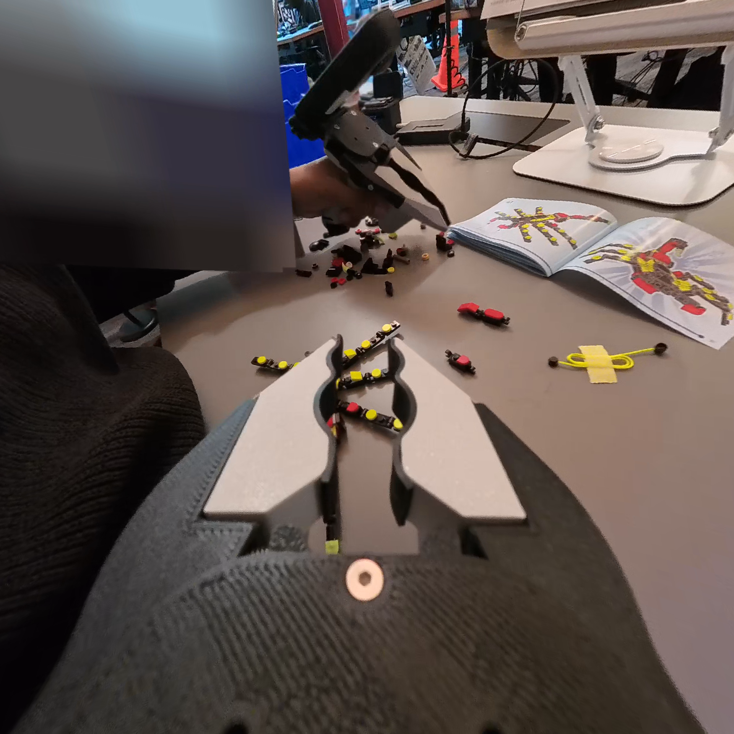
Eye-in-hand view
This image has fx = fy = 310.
The camera's distance to the spiky black-and-yellow lego model at (x=369, y=373) comes out to 26 centimetres.
Of the surface at (x=458, y=301) and the surface at (x=606, y=59), the shallower in depth is the surface at (x=458, y=301).
The image puts the surface at (x=590, y=455) at a depth of 19 centimetres.
The camera is separated from the surface at (x=145, y=359) by 28 centimetres.
In camera coordinates, the surface at (x=670, y=647) has a depth of 13 centimetres.
Ranking the surface at (x=323, y=88) and the surface at (x=732, y=532) by depth, the farther comes out as the surface at (x=323, y=88).
